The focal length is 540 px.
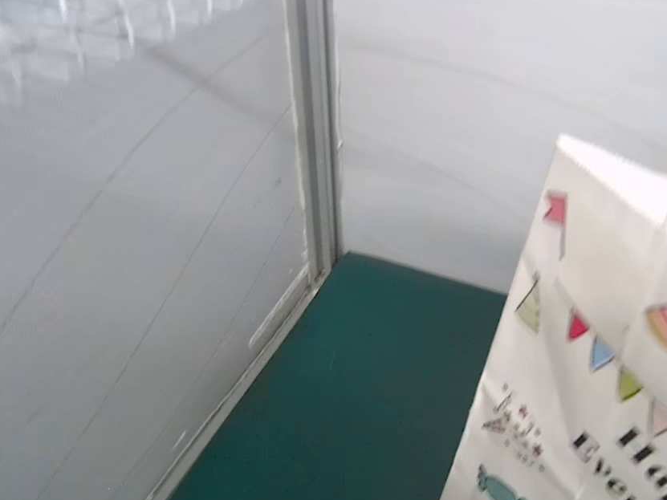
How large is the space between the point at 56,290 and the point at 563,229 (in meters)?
0.295

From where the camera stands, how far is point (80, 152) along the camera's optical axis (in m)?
0.351

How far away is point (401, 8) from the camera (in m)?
0.435

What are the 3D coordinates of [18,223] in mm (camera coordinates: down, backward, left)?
(-12, -322, 172)

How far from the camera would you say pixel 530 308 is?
225 millimetres

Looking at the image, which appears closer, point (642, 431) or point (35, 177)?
point (642, 431)

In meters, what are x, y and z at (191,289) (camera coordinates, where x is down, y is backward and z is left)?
(0.032, -0.447, 0.111)

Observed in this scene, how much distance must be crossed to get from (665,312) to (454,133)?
335 mm

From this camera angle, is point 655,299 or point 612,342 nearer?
point 655,299

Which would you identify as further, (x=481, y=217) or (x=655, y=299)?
(x=481, y=217)

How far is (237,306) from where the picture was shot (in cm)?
49.8

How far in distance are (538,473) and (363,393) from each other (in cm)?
23.0

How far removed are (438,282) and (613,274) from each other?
0.383 m

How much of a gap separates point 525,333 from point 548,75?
25.9 cm

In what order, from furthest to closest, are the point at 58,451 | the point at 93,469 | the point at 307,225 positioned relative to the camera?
the point at 307,225
the point at 93,469
the point at 58,451

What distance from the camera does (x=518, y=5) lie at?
39.7 cm

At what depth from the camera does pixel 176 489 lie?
393mm

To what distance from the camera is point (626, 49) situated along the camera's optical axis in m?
0.381

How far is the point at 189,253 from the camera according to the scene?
1.445 ft

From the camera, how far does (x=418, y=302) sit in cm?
53.7

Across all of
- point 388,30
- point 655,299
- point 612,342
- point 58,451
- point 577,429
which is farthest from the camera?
point 388,30

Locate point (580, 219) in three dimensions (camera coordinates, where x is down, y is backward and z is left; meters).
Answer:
(-0.010, -0.189, -0.090)

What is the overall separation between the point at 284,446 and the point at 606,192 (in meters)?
0.312
